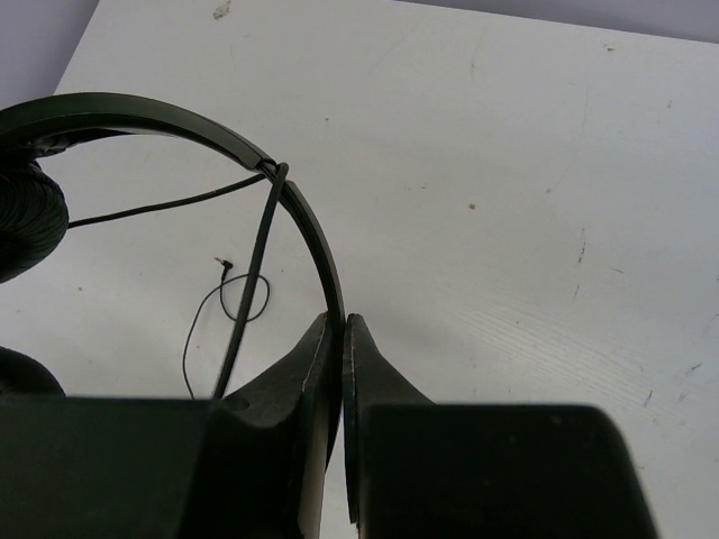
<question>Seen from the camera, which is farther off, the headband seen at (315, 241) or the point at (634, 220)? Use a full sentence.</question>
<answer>Of the headband seen at (315, 241) and the point at (634, 220), the one sitting further away is the point at (634, 220).</answer>
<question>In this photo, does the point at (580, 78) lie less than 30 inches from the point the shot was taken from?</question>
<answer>Yes.</answer>
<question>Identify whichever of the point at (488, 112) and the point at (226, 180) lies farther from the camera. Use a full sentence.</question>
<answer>Checking the point at (488, 112) against the point at (226, 180), the farther from the camera turns out to be the point at (226, 180).</answer>
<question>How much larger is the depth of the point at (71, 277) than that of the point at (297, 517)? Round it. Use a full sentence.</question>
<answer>The point at (71, 277) sits deeper in the scene than the point at (297, 517), by 22 inches.</answer>
